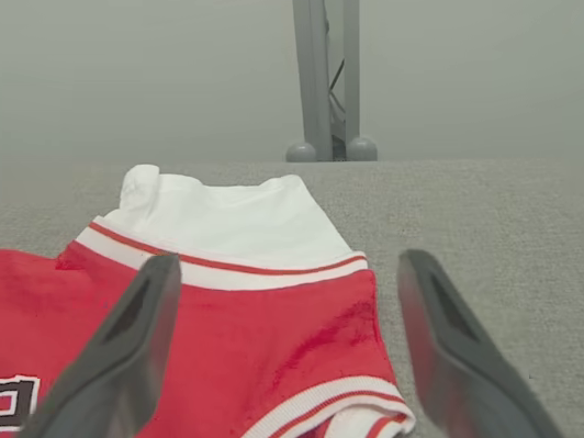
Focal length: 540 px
I want to know how far the spot at x=345, y=273 is from the spot at x=397, y=64. Answer in centimeters. Round it. Write numbers in words.
Forty-five centimetres

I want to know how far the spot at x=243, y=246 is from the spot at x=583, y=354. Answer in centimeters. Round it. Write numbers in words.
Sixteen centimetres

I want to know how far the spot at x=296, y=193 is from the spot at x=565, y=313. Answer in centimeters. Round it. Write numbers in words.
Sixteen centimetres

Need depth of the spot at x=243, y=246 from the camera. Answer in centimeters. Round it. Write numbers in words.
Twenty-eight centimetres

Which one is closer up, the spot at x=356, y=55 or the spot at x=565, y=313?
The spot at x=565, y=313

How far away does the spot at x=397, y=64 sit from the point where this was shot? Answer in centimeters. Round it. Write numbers in words.
Sixty-four centimetres

What's the camera's distance to the spot at x=296, y=193? Answer in centimeters. Round it. Write numbers in words.
Thirty-two centimetres

I'd like the distance from the camera to the spot at x=345, y=273. Answer in centimeters. Round it. Write numbers in words.
Twenty-five centimetres

